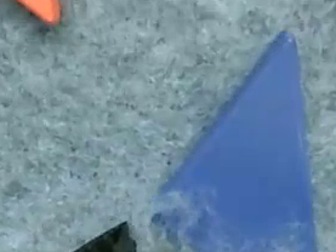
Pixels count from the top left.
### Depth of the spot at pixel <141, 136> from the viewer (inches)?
Estimated at 4.7 in.

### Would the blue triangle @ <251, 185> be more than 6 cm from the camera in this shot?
Yes

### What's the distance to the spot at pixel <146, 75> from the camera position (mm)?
Approximately 115 mm.

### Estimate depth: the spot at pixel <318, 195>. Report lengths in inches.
4.8 in.

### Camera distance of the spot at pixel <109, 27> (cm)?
The depth is 11.3 cm.

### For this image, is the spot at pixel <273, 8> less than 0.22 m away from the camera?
Yes

